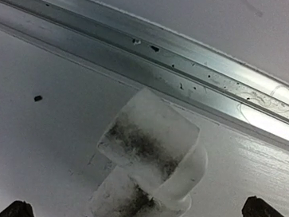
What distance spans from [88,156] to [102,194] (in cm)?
3.2

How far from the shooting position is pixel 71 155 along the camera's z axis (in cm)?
14.6

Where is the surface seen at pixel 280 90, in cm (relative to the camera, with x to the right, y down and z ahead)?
(7.0, -0.8, 12.9)

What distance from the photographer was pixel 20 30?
0.136 m

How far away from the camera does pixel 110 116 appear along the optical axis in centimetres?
13.8

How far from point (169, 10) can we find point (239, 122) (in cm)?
6.5

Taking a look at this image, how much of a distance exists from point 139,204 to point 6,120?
9.4cm

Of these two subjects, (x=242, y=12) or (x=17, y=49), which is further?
(x=17, y=49)

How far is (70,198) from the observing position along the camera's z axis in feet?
0.496

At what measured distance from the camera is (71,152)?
0.145 m

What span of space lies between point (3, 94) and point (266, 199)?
160mm

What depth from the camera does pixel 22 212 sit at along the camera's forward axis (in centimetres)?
9.2

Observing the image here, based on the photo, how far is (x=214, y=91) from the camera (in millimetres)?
132

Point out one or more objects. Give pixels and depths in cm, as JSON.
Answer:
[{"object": "smudged white cylinder", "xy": [150, 164], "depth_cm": 10.2}, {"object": "aluminium rail", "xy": [206, 80], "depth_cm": 13.1}]

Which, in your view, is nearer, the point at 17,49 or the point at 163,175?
the point at 163,175

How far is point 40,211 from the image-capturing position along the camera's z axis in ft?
0.513

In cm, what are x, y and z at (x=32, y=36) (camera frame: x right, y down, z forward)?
(-6.1, -3.8, 13.6)

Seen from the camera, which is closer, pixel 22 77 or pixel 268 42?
pixel 268 42
